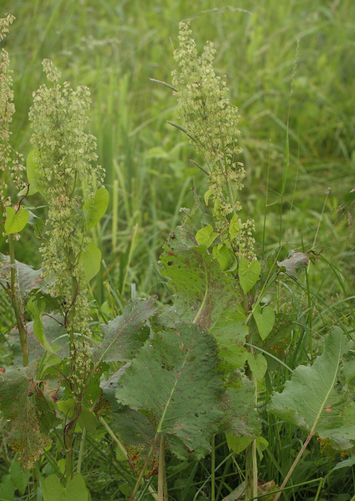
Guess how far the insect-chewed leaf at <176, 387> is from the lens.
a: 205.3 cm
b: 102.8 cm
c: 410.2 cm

b

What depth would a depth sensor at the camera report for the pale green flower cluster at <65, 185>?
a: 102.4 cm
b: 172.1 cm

a

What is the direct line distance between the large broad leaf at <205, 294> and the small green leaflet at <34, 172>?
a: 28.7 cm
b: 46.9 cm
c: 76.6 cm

a

